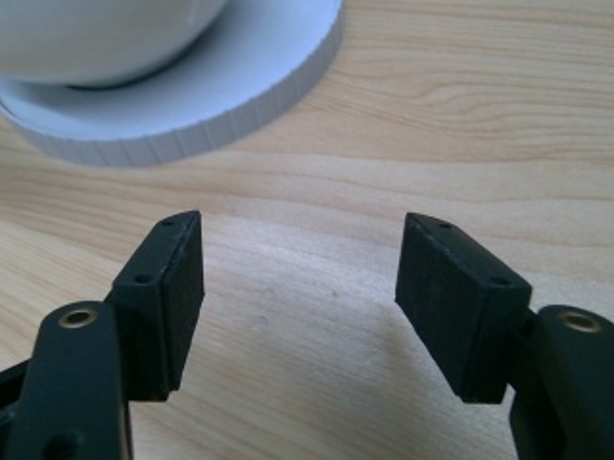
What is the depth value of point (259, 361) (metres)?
0.117 metres
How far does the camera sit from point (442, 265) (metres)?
0.085 metres
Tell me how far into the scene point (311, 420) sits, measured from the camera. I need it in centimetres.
10.8 centimetres
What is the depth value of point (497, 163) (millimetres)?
146 millimetres
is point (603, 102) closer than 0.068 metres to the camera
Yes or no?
no
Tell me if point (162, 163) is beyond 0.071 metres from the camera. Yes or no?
yes
